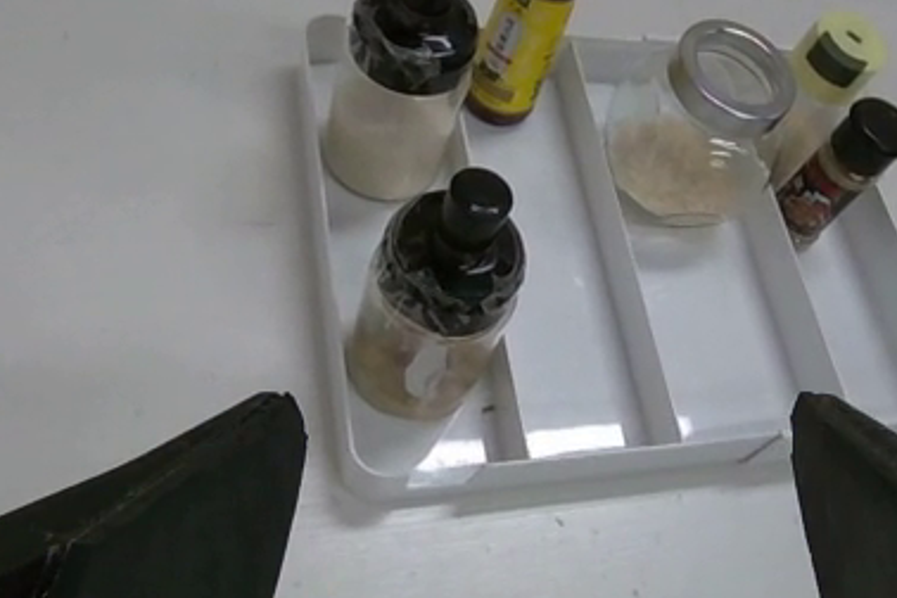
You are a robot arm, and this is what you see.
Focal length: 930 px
The gripper needs to line up with the white tray at (660,350); what side-to-side move does that take?
Right 5.1 cm
In this wrist-cam shot, is the slim amber bottle at (523,29) on the left or the right side of the fingers?
Left
Tell me whether the jaws would still fall short of the white tray at (660,350) once pushed 13 cm along their axis. True or false?
True
